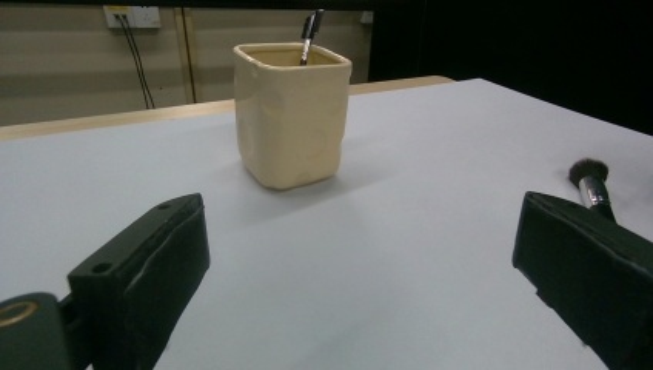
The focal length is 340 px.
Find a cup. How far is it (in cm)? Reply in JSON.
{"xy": [291, 96], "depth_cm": 24.7}
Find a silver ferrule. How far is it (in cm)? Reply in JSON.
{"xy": [595, 196], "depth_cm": 31.0}
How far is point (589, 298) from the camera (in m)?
0.070
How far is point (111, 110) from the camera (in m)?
1.278
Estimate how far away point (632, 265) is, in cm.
6.1
